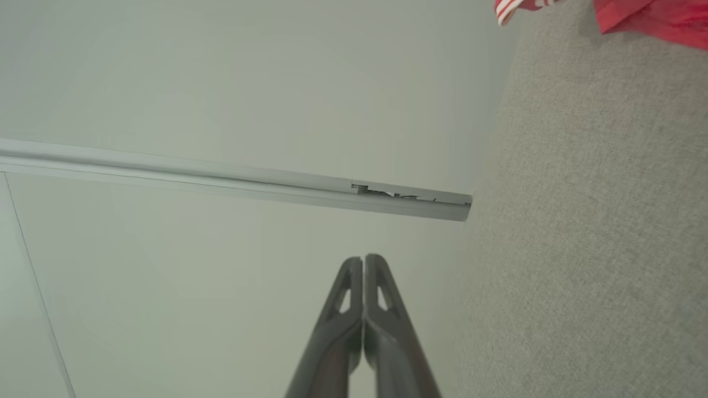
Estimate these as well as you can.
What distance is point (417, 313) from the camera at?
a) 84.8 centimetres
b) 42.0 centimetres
a)
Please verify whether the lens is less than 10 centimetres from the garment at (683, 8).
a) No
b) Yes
a)
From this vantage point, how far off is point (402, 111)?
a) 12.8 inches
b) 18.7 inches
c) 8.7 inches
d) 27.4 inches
d)
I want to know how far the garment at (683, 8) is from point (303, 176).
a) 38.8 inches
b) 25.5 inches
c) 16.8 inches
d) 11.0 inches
b)
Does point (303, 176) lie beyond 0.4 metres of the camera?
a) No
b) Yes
b)
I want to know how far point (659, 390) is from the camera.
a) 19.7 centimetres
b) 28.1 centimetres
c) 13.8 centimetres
c)
